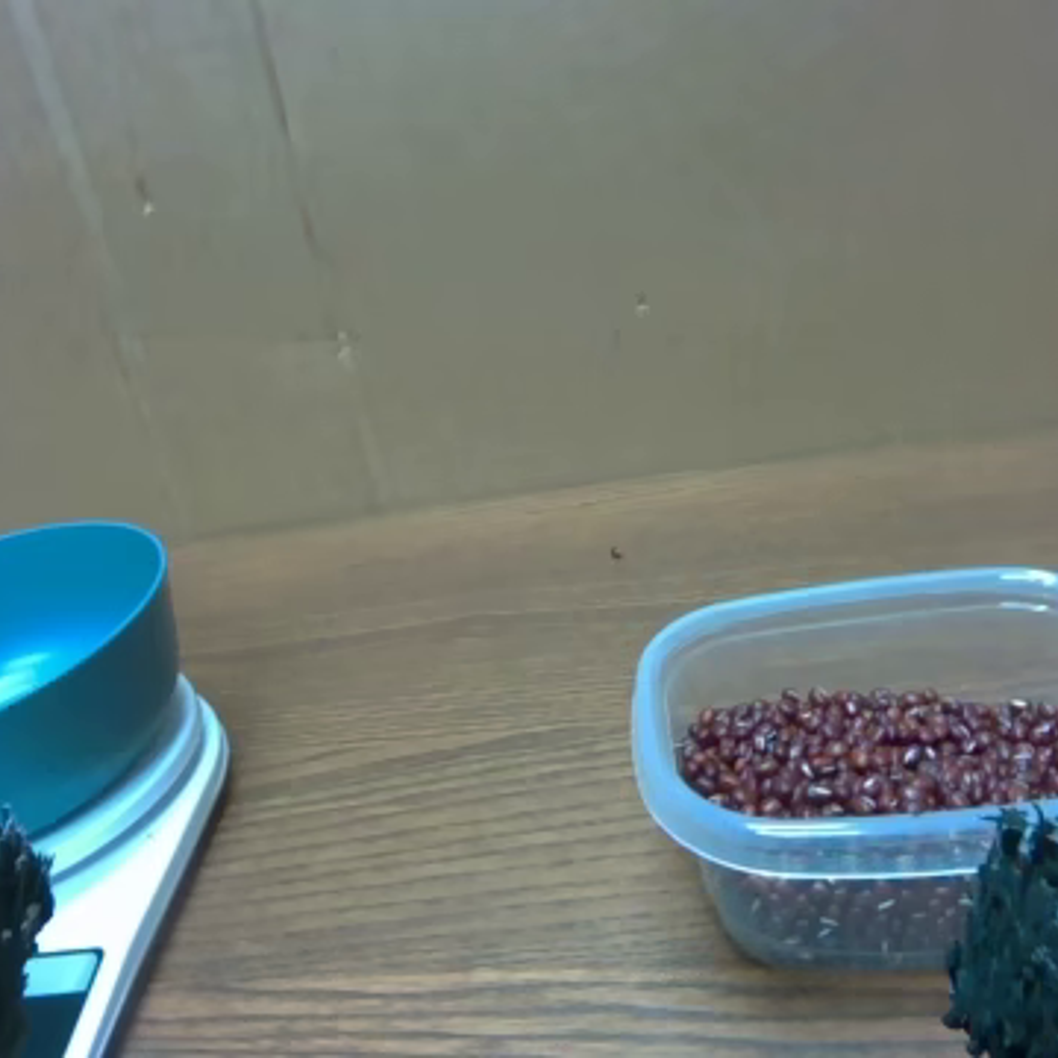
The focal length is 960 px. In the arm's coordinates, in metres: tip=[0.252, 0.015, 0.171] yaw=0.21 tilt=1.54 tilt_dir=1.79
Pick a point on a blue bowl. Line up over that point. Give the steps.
Blue bowl: pixel (33, 692)
Going straight down, the gripper lands: below the picture
Error right in the picture ≈ -0.174 m
Error up in the picture ≈ 0.180 m
Picture right, in the arm's axes = (cos(yaw), sin(yaw)) = (cos(0.21), sin(0.21)) = (0.978, 0.208)
Picture up, in the arm's axes = (-sin(yaw), cos(yaw)) = (-0.208, 0.978)
Move = error right × picture right + error up × picture up = -0.174 × (0.978, 0.208) + 0.180 × (-0.208, 0.978) = (-0.208, 0.140) m
New position = tip + move = (0.252, 0.015) + (-0.208, 0.140) = (0.044, 0.155) m
Distance to move = √((-0.208)² + 0.140²) = 0.251 m
Lined up before the move (within 0.02 m)? 0.251 ≥ 0.02, so no
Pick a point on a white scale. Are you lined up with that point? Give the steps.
White scale: pixel (119, 847)
Going straight down, the gripper lands: below the picture
Error right in the picture ≈ -0.178 m
Error up in the picture ≈ 0.189 m
Picture right, in the arm's axes = (cos(yaw), sin(yaw)) = (cos(0.21), sin(0.21)) = (0.978, 0.208)
Picture up, in the arm's axes = (-sin(yaw), cos(yaw)) = (-0.208, 0.978)
Move = error right × picture right + error up × picture up = -0.178 × (0.978, 0.208) + 0.189 × (-0.208, 0.978) = (-0.213, 0.148) m
New position = tip + move = (0.252, 0.015) + (-0.213, 0.148) = (0.039, 0.163) m
Distance to move = √((-0.213)² + 0.148²) = 0.259 m
Lined up (within 0.02 m)? 0.259 ≥ 0.02, so no
